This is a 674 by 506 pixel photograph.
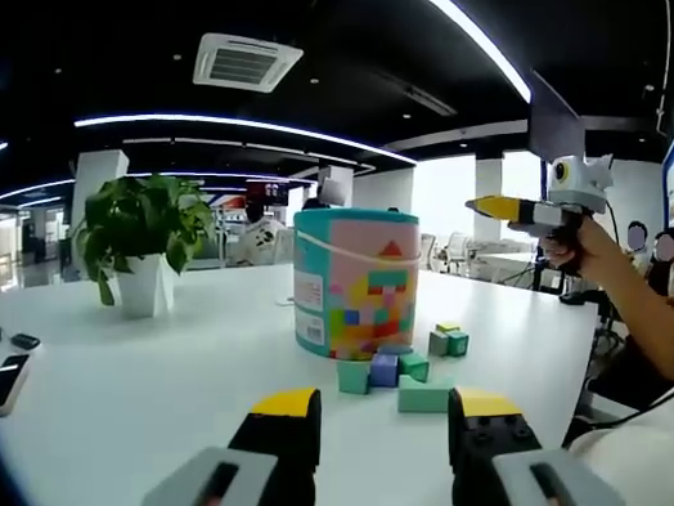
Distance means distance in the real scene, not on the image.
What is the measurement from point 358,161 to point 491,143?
10.281 ft

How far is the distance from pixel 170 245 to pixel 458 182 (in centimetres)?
544.0

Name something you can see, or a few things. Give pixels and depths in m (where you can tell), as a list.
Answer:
- table (142, 385)
- tub (354, 282): 0.340 m

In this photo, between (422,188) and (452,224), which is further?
(422,188)

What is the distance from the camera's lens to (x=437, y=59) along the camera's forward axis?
2362 mm

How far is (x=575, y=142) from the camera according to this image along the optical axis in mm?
844

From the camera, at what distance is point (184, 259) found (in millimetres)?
467

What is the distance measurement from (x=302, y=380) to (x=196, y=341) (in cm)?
20.8

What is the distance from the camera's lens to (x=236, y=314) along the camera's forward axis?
531 millimetres

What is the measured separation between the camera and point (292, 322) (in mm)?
499

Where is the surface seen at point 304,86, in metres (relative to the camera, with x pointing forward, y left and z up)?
(3.138, 0.513, 2.204)

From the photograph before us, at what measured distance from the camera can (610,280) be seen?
0.688ft

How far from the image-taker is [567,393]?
0.205 metres

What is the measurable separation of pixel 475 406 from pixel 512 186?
17.378 feet

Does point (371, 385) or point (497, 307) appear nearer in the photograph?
point (371, 385)

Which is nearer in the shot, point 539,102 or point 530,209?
point 530,209

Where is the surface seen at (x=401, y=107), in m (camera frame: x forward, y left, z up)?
(3.755, -0.930, 2.300)

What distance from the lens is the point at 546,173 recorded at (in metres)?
0.932
